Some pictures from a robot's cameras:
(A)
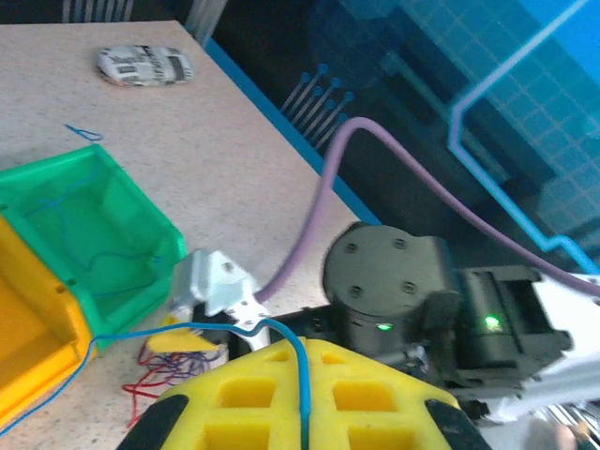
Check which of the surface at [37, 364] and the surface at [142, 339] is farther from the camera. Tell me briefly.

The surface at [142, 339].

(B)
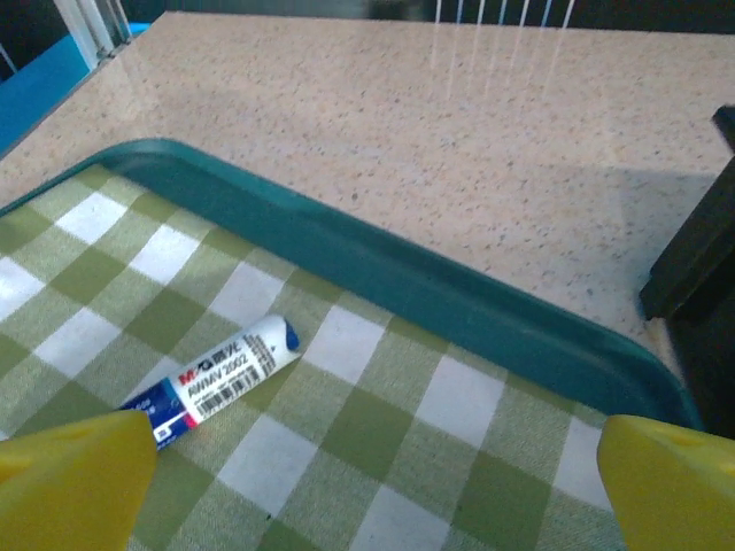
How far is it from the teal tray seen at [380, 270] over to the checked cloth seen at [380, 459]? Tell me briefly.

Straight line: 0.084 m.

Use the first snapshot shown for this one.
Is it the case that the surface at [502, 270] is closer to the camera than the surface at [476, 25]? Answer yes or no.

Yes

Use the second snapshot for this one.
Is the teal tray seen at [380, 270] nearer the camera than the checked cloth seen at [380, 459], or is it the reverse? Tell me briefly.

The checked cloth sits closer.

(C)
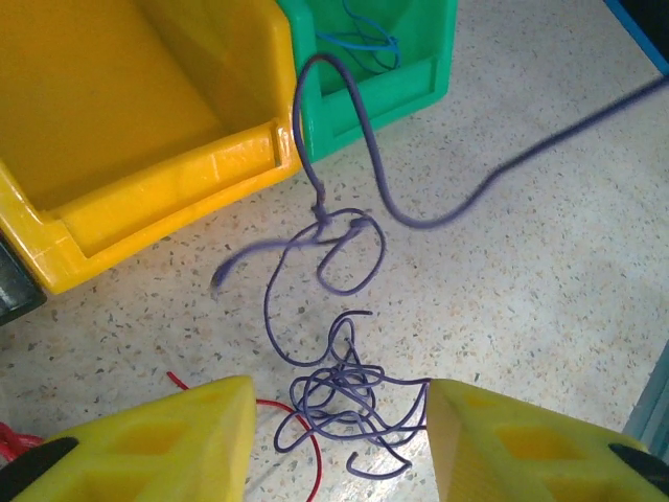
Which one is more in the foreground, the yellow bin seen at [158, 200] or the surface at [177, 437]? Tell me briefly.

Looks like the surface at [177, 437].

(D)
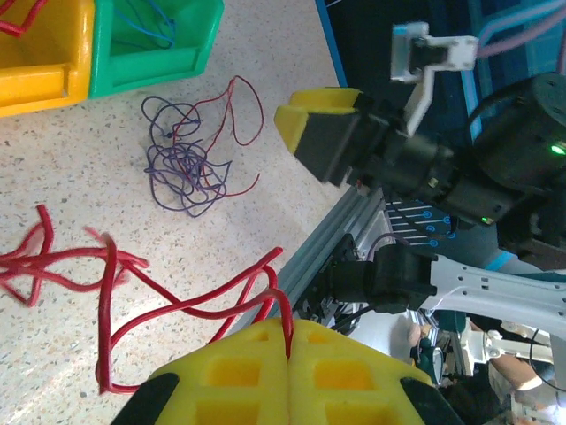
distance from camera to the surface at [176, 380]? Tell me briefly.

Maybe 0.062 m.

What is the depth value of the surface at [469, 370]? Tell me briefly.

About 1.210 m from the camera.

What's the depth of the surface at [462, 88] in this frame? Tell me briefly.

It's about 0.611 m away.

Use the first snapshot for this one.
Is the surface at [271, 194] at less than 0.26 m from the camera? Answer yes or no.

No

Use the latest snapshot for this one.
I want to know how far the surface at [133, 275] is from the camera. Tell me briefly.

Depth: 0.279 m.

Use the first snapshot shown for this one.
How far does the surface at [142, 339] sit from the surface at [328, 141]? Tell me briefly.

Around 0.524 m.

